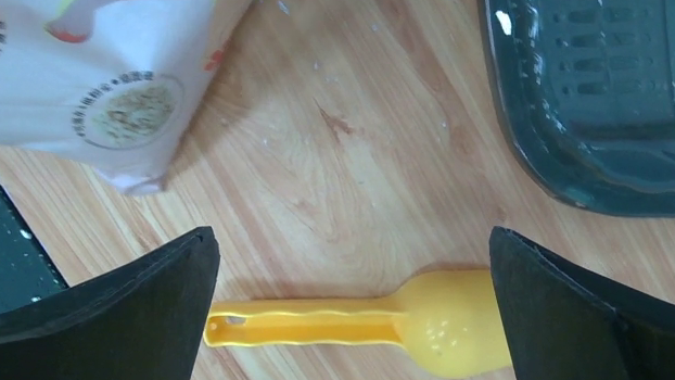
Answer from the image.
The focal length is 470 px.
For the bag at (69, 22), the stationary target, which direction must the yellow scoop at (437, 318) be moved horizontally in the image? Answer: left
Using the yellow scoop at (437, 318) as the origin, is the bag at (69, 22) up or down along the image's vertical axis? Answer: up
